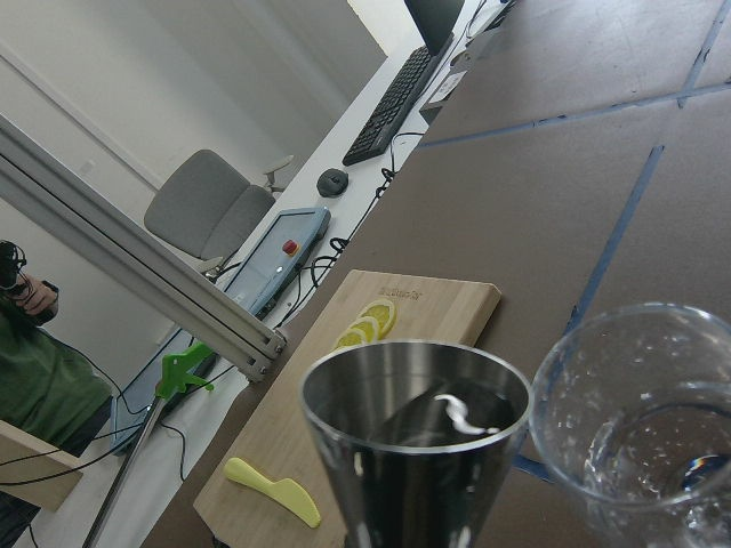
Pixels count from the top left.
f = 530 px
the spot at pixel (99, 83) z-depth	8ft
the spot at pixel (70, 23) depth estimate	7ft
depth reading for the spot at pixel (289, 218)	4ft
